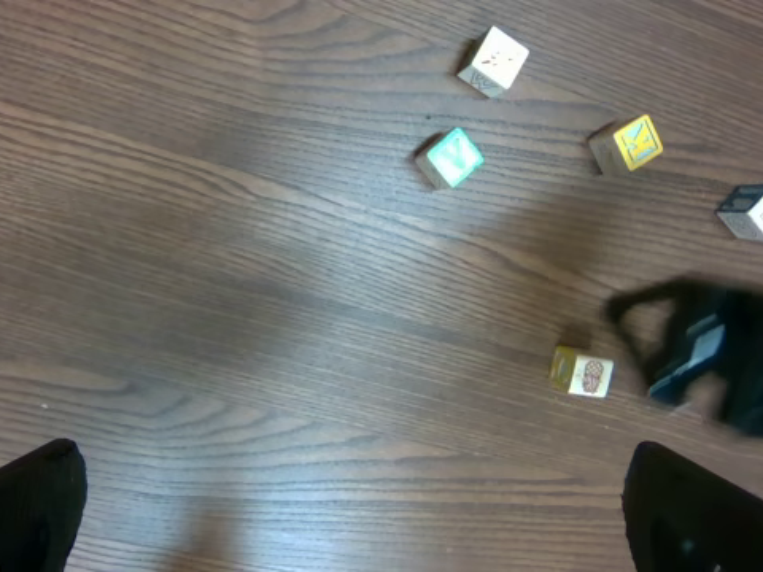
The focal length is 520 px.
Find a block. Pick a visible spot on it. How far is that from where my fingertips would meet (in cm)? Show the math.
Where the fingertips would meet: at (341, 469), depth ≈ 9.5 cm
Block: at (491, 69), depth ≈ 33.7 cm
Forward = object depth - fingertip depth = 33.7 - 9.5 = 24.2 cm
Right of the fingertips ≈ 9.6 cm
Down from the fingertips ≈ -17.6 cm
Distance = √(forward² + right² + down²) = √(24.2² + 9.6² + (-17.6)²) = 31.4 cm
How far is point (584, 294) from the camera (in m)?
0.40
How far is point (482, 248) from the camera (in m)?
0.38
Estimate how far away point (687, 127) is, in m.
0.40
